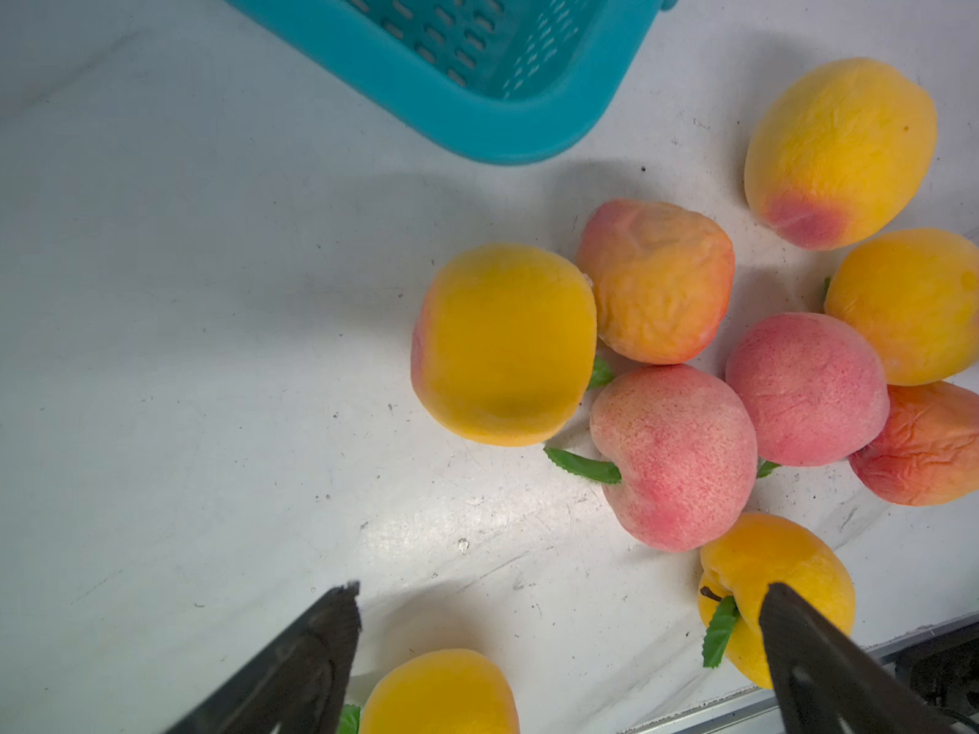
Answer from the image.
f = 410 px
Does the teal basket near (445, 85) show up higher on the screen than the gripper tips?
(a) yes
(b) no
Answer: a
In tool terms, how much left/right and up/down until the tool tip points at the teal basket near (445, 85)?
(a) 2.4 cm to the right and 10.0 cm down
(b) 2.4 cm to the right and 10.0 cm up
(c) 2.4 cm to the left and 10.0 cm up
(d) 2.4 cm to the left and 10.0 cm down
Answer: c
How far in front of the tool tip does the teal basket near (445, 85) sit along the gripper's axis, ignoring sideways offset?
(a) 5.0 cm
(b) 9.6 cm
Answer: a
